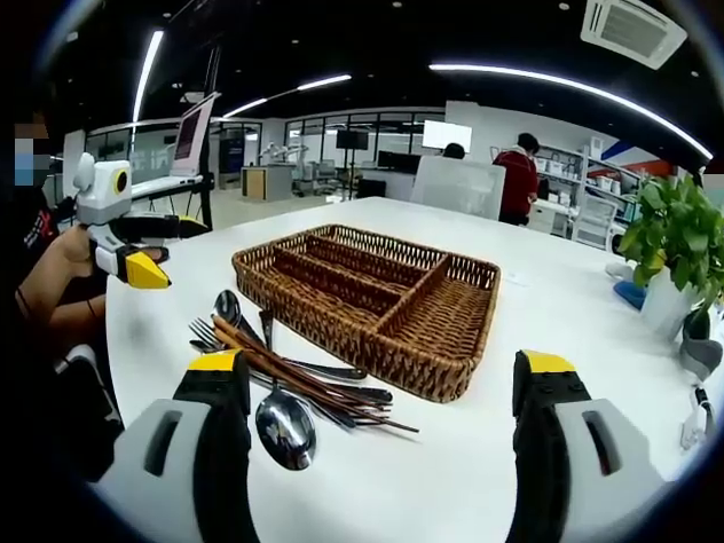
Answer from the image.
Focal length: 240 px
Is the gap between the camera and the spot at (260, 363) smaller than 10 cm?

No.

Is the gap between the camera and the spot at (553, 339) smaller than 49 cm?

Yes.

Is the gap between the camera and the spot at (210, 246) smaller than 20 cm?

No.

Is the gap between the camera and the spot at (549, 218) smaller than 100 cm?

No.

Is the gap between the camera and the spot at (346, 325) smaller than 10 cm?

No.

Is the gap between the camera and the spot at (209, 83) smaller than 30 cm?

No.

20 cm — is the spot at (213, 95) closer than that to the camera?

No.

